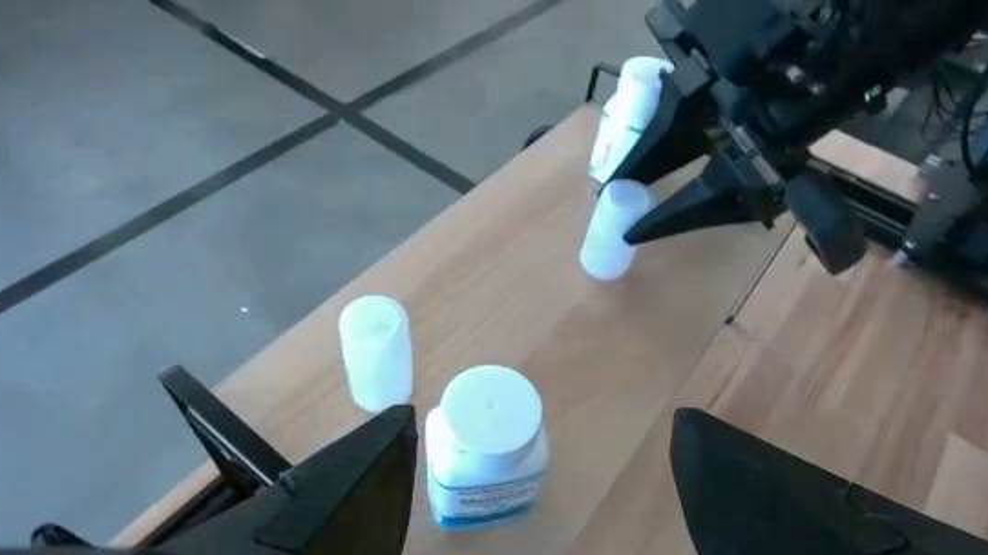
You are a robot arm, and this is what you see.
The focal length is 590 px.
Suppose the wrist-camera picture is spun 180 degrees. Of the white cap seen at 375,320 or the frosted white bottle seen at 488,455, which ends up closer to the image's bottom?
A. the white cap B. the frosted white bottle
A
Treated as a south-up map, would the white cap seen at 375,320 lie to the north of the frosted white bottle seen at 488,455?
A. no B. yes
A
